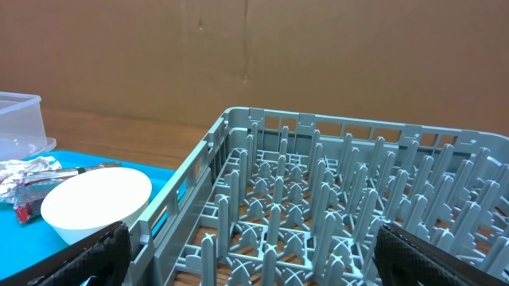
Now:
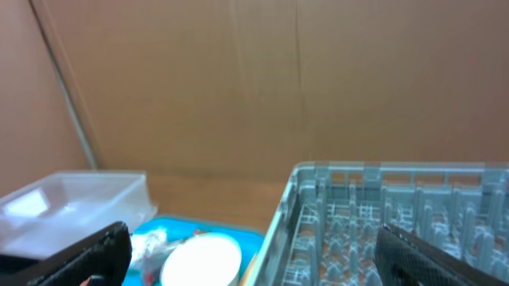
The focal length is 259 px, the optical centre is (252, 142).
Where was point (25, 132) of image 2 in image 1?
out of view
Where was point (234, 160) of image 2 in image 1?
[162, 99]
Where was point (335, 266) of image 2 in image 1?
[258, 201]
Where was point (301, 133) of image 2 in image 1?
[239, 75]
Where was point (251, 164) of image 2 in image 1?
[182, 106]
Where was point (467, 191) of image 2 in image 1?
[387, 143]
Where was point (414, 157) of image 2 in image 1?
[346, 114]
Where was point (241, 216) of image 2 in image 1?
[162, 156]
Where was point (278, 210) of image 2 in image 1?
[203, 140]
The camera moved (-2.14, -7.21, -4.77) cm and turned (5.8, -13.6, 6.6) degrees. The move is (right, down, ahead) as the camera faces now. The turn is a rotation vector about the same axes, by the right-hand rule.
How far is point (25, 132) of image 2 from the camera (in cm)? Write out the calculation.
Same point in image 1: out of view, so can't triangulate
Estimated depth: about 79.7 cm
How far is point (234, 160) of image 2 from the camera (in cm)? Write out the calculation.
Same point in image 1: (162, 99)
Lens distortion: small
Without the rotation = (162, 99) rotated by (-5.8, 13.6, -6.6) degrees = (225, 134)
Shift in y = 134 - 160 = -26 px
Pixels from centre = 134 - 142 = -8 px
Depth = (focal length * move down - pixels from centre * move ahead) / shift = (259 * (-7.21) - (-8) * (-4.77)) / (-26) = (-1867.39 - 38.16) / (-26) = -1905.55 / (-26) = 73.3 cm
